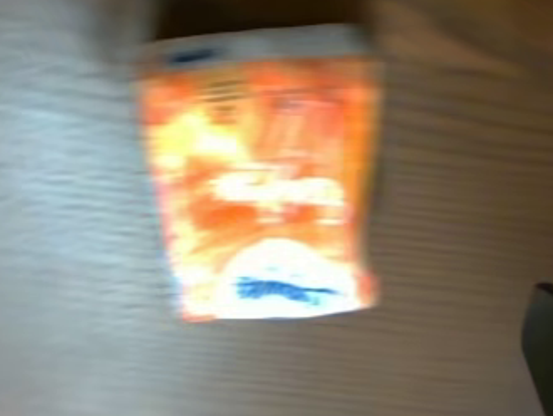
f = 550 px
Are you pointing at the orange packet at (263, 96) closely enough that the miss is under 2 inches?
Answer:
Yes
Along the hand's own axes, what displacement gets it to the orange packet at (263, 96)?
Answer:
0.3 inches right, 1.2 inches up and 1.6 inches forward
